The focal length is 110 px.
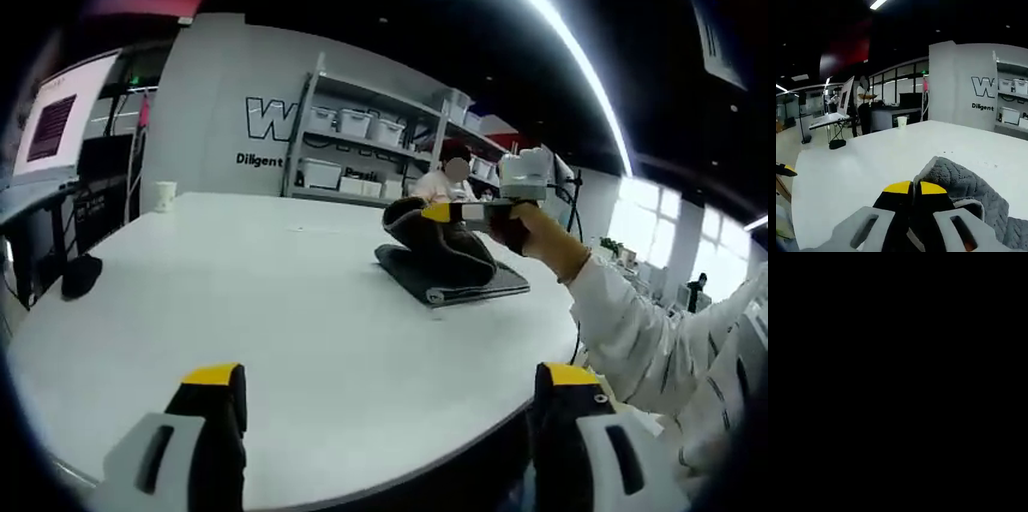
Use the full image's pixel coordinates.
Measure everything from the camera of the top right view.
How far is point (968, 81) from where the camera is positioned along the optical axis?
2.110 metres

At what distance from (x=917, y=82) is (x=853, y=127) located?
3.500 meters

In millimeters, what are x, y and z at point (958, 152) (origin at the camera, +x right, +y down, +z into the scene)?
(255, 119, 443)

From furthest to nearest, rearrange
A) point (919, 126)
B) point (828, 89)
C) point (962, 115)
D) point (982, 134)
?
point (828, 89), point (962, 115), point (919, 126), point (982, 134)

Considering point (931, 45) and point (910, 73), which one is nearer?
point (931, 45)

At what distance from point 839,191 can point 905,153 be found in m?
0.304

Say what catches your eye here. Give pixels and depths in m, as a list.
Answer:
- grey towel (968,189): 0.096 m

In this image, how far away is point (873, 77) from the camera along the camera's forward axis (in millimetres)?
5836

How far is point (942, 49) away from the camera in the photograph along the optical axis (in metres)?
2.245

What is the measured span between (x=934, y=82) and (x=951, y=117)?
0.988 metres

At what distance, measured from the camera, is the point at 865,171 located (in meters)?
0.332

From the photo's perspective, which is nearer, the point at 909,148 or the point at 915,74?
the point at 909,148

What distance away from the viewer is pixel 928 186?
89 millimetres

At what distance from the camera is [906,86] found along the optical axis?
4189mm

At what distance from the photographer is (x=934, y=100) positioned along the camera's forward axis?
2721mm

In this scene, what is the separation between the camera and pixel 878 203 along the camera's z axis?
6.3 cm

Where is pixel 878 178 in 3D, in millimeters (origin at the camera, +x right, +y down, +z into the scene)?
(-71, 155, 303)

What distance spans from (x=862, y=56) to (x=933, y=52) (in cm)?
272.1
